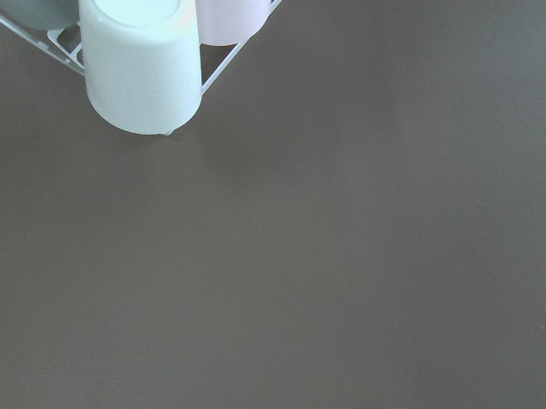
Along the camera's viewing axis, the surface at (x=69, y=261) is 36.2cm out.
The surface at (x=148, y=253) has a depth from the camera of 36.3cm.
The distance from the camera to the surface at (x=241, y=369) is 37.3cm.
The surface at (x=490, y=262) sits 37.2cm from the camera.
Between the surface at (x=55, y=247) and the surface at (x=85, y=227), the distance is 3.4cm.
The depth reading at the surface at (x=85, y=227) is 36.0cm.
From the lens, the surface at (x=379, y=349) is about 37.5cm away.
